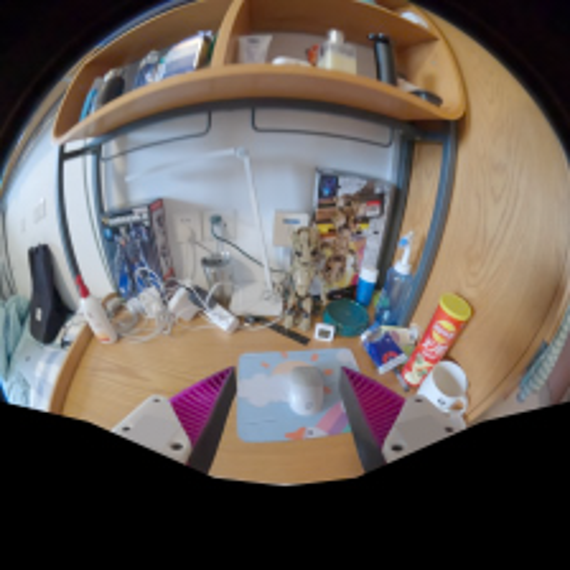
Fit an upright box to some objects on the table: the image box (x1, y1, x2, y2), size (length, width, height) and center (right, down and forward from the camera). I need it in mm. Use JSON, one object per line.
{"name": "small white digital clock", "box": [313, 323, 336, 341], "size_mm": [46, 12, 41], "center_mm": [95, 115, 515]}
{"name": "white power strip", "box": [206, 305, 239, 333], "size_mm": [76, 39, 45], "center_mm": [-152, 92, 531]}

